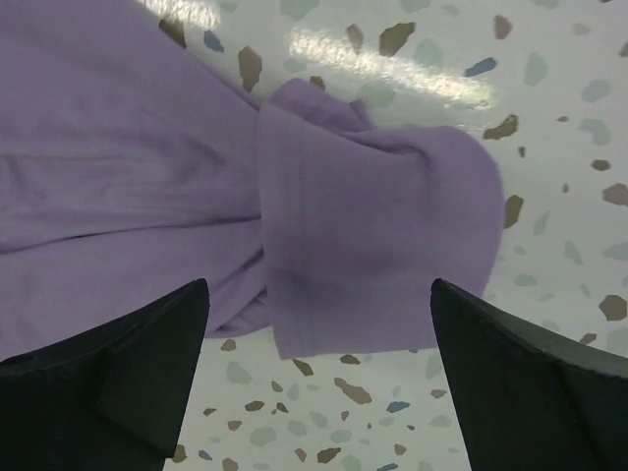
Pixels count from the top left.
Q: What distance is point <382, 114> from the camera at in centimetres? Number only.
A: 20.2
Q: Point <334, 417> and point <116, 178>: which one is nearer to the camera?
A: point <116, 178>
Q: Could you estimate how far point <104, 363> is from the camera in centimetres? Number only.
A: 7.8
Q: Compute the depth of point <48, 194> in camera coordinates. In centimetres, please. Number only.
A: 22.0
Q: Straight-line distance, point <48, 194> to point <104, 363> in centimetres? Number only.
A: 18.4
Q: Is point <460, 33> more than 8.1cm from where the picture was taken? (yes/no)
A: Yes
